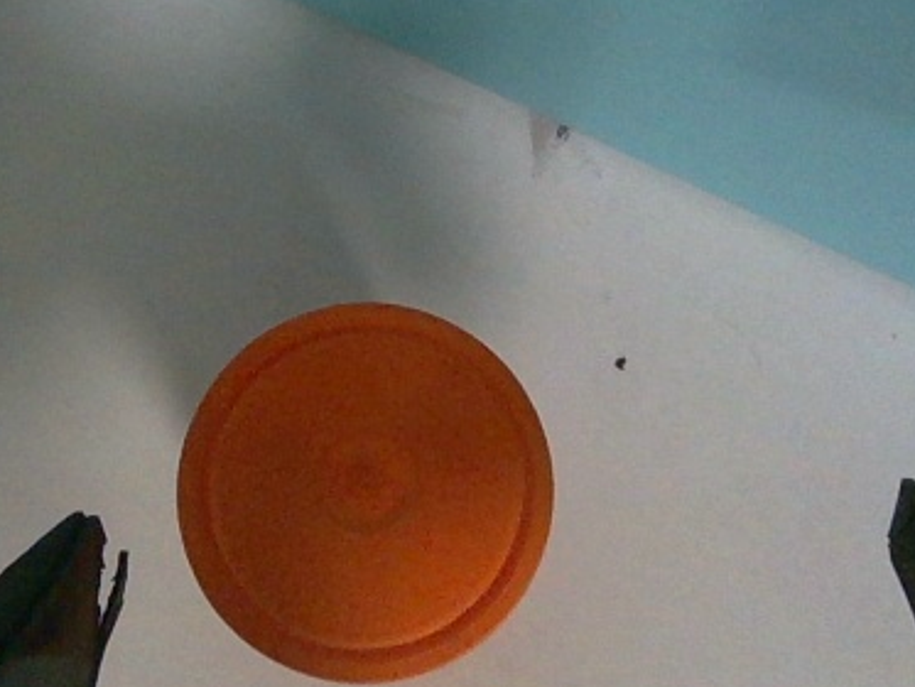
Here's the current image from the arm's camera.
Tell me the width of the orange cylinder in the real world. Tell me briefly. The breadth of the orange cylinder is about 0.045 m.
